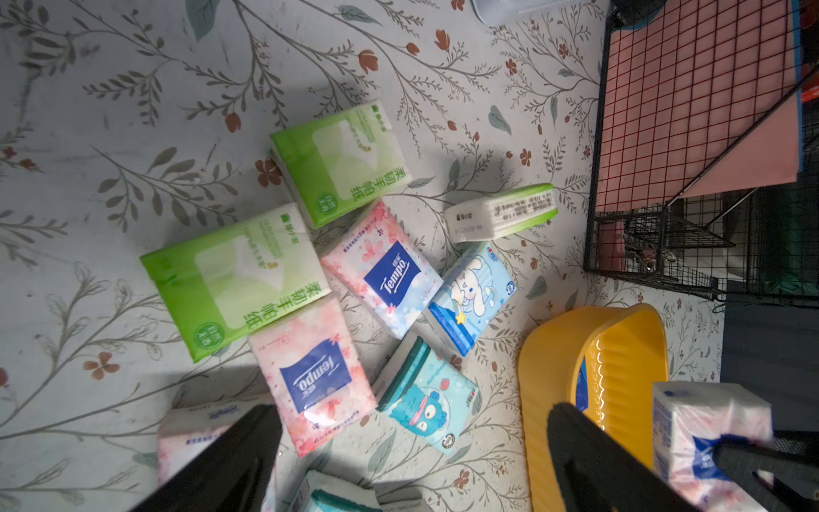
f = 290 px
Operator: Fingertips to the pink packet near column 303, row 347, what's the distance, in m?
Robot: 0.087m
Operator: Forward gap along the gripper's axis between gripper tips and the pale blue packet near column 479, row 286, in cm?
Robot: 12.5cm
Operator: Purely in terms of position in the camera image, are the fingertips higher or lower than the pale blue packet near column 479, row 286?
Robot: lower
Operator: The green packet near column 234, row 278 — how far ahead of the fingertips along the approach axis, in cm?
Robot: 6.2cm
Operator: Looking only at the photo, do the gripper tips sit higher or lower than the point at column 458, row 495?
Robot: higher
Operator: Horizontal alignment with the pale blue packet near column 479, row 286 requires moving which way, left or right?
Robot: right
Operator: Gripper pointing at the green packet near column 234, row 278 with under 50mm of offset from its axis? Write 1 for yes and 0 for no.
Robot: 0
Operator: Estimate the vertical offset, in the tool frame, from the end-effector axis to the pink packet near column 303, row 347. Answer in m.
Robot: down: 0.026m
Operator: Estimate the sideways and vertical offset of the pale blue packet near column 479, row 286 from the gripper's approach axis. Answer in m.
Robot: right: 0.054m and down: 0.032m
